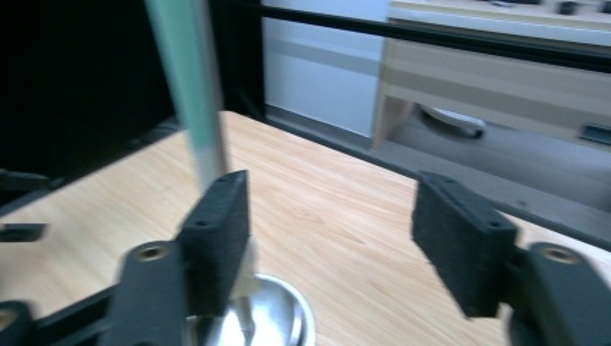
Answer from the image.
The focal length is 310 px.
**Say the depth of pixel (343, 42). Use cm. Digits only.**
151.6

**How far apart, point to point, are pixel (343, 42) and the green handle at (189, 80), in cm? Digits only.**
154.4

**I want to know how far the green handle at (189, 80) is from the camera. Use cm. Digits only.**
11.1

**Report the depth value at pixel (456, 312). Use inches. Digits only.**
14.5

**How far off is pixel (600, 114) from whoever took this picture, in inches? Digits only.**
44.0

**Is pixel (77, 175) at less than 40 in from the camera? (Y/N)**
N

